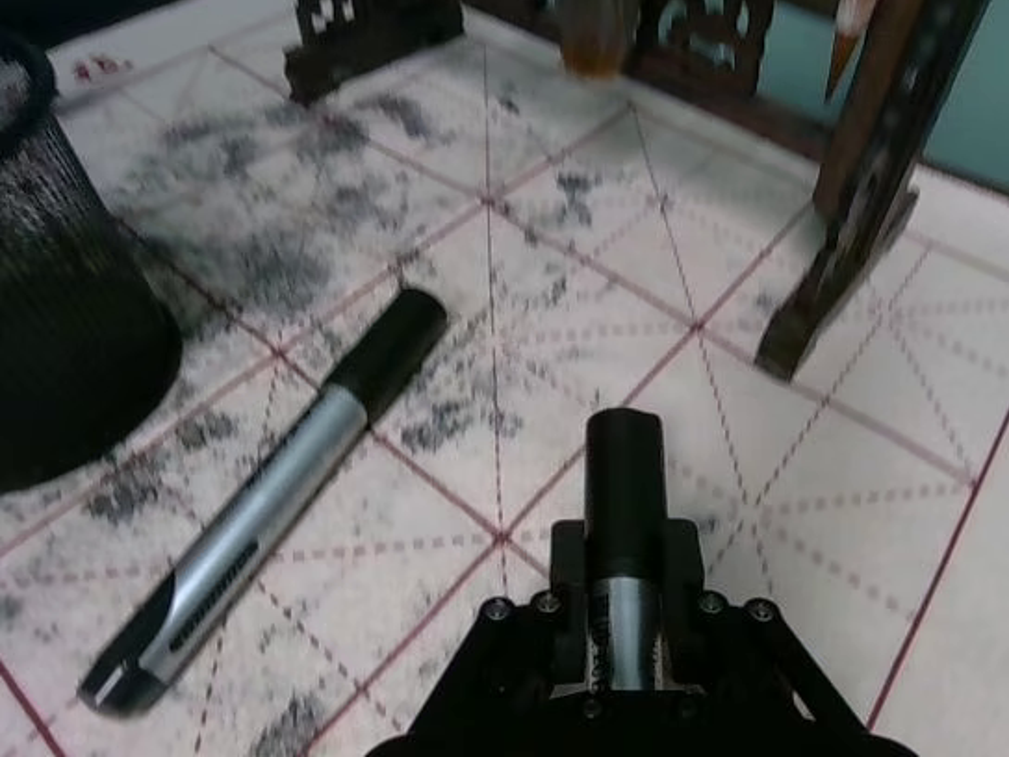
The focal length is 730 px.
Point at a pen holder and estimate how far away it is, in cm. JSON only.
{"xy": [88, 338], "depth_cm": 19.6}
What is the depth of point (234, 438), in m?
0.22
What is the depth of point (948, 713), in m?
0.17
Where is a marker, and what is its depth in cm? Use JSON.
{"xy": [167, 631], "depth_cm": 16.7}
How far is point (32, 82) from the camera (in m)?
0.17
